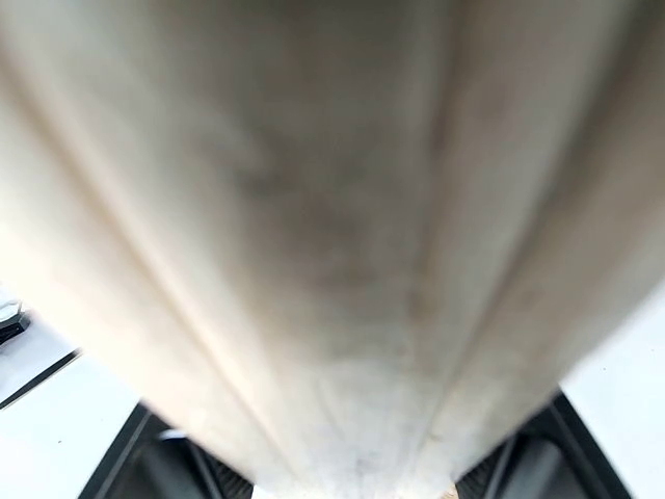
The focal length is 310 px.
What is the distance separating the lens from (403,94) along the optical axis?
0.040 m

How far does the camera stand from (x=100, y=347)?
0.201ft

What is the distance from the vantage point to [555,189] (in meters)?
0.043

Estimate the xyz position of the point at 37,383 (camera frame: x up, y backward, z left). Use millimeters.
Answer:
(-178, -494, 484)

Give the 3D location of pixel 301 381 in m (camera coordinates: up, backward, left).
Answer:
(-0.017, -0.047, 0.006)

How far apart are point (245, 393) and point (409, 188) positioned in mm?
39

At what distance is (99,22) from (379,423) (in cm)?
7.8

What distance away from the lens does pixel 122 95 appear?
4.2 centimetres

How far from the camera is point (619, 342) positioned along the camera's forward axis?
0.245 m

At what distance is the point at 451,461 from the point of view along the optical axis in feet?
0.203

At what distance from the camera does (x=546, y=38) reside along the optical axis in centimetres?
4.1

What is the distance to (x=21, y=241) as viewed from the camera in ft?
0.140

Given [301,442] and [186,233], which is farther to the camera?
[301,442]

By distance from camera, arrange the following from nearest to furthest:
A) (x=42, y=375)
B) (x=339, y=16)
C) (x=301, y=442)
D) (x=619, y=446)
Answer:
1. (x=339, y=16)
2. (x=301, y=442)
3. (x=619, y=446)
4. (x=42, y=375)

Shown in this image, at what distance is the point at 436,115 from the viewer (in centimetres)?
4.0

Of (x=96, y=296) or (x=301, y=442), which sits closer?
(x=96, y=296)

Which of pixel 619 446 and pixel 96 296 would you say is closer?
pixel 96 296

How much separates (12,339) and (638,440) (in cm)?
109.7

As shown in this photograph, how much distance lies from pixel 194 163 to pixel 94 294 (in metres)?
0.022

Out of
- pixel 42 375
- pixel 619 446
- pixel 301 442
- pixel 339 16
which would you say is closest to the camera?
pixel 339 16

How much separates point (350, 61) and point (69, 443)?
1.588 feet

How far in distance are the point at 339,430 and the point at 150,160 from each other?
56mm

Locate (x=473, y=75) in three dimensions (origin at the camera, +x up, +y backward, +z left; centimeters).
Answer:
(2.5, -4.1, -1.7)
